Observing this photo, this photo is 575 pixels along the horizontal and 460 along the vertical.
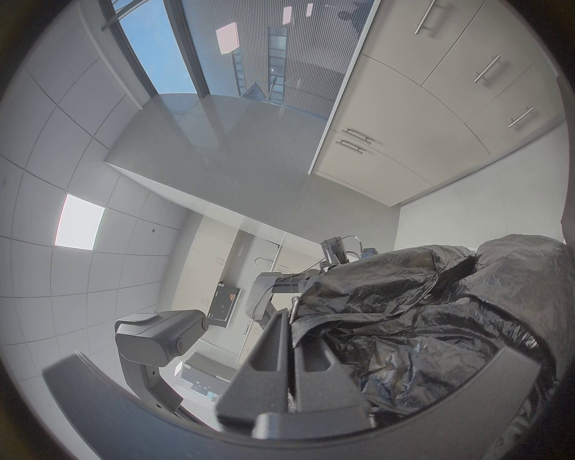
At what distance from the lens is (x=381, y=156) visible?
662mm

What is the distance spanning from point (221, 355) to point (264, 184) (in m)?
3.265

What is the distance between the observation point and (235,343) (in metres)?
2.380

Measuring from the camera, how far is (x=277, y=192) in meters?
0.996

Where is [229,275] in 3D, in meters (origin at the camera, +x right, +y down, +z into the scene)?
(-1.038, 0.788, 2.593)

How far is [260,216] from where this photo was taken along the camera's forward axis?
962 mm

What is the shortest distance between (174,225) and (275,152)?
8.356ft

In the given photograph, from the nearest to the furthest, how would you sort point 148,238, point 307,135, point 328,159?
point 328,159 < point 307,135 < point 148,238

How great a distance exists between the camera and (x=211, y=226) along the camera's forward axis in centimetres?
251.8

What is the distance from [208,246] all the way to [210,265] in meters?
0.324

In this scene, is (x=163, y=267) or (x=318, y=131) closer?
(x=318, y=131)

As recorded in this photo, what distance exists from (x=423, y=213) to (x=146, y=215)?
3148 mm

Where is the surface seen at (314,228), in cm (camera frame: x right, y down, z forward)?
(17.1, -1.3, 97.9)

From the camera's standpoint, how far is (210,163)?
99.3 centimetres

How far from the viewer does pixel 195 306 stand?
224.2cm

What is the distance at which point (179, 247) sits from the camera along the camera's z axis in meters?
2.603

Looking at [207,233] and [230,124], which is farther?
[207,233]

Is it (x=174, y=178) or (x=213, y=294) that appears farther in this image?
(x=213, y=294)

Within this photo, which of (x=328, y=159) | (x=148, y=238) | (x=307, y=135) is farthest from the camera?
(x=148, y=238)

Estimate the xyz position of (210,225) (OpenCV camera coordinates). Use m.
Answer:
(-1.358, -0.103, 2.522)

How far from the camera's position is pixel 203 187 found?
0.962 metres

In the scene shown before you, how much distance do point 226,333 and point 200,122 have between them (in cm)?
314.1

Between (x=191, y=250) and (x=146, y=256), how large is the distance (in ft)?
2.608
